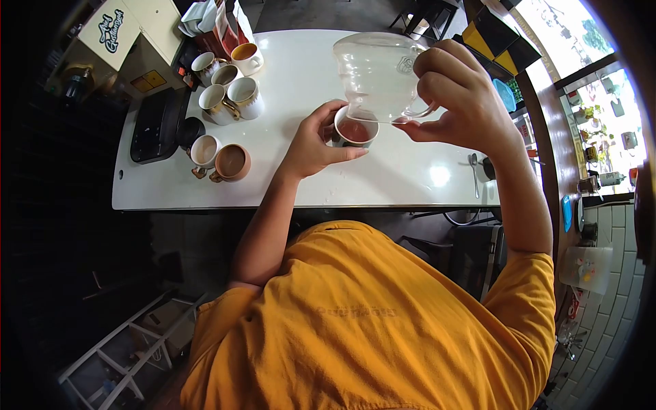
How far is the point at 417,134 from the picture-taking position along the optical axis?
0.623ft

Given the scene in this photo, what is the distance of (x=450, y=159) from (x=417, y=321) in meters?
0.510

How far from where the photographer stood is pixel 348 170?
19.72 inches

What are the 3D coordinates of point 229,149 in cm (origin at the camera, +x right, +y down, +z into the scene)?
(-24.1, -14.7, 44.4)

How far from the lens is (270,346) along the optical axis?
15.4 cm

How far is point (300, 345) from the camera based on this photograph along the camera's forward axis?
15.5 cm

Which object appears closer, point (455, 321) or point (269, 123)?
point (455, 321)

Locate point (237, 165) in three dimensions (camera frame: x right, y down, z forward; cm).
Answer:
(-23.2, -11.3, 47.5)

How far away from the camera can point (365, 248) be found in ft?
1.084

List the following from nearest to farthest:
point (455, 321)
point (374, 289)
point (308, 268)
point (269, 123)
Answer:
point (455, 321) → point (374, 289) → point (308, 268) → point (269, 123)

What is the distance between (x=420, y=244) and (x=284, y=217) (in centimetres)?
119.5

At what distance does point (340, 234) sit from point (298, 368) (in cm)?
26.1

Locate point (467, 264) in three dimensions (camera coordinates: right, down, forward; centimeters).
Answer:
(69.0, 26.7, 87.3)

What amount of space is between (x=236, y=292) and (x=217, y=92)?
0.459m

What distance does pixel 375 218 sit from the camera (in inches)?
54.62

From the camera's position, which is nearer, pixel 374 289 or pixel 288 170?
pixel 374 289

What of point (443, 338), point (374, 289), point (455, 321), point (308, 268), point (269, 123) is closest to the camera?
point (443, 338)

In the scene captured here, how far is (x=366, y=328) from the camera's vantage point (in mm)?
178

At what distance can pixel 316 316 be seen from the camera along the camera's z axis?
0.623ft

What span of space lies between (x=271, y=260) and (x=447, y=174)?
0.514 m

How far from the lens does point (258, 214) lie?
32.4 centimetres

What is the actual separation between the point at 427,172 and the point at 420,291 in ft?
1.289

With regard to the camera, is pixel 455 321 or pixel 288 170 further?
pixel 288 170
